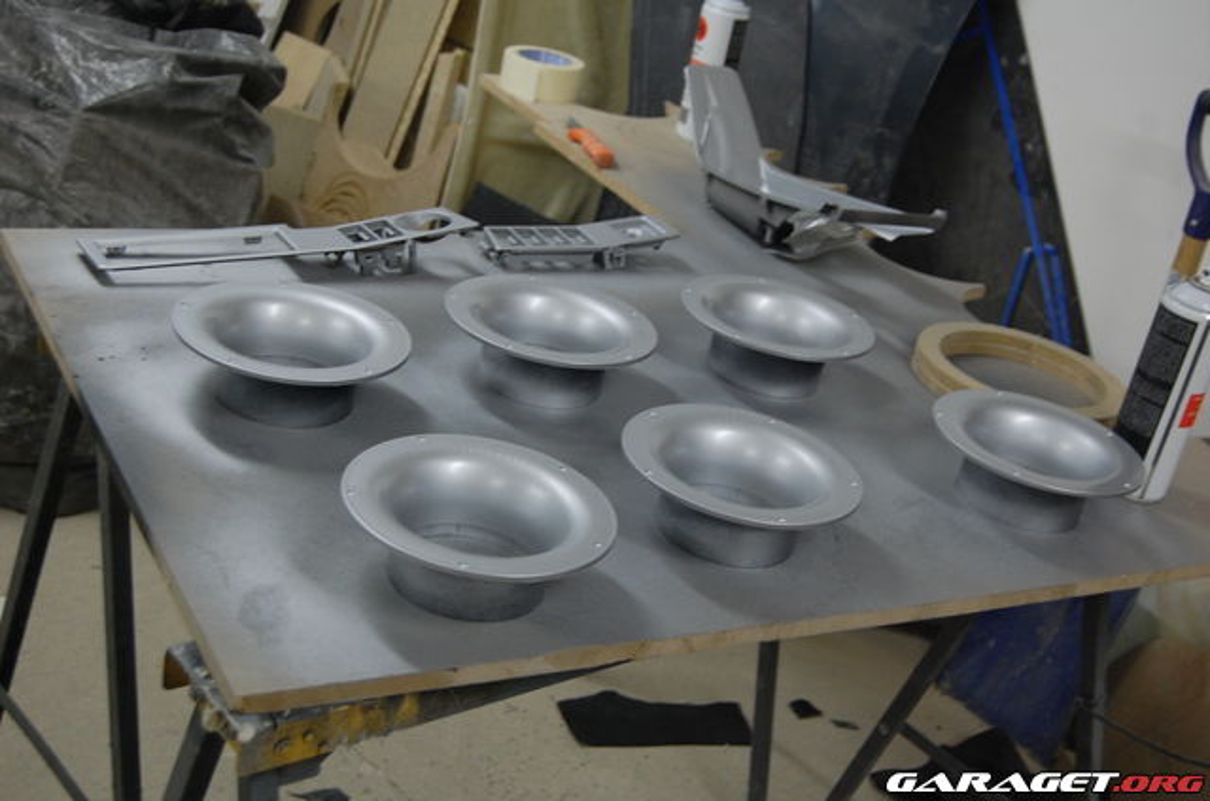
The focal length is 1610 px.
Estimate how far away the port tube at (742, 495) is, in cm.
123.3
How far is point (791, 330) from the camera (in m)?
1.498
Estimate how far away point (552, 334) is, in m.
1.377
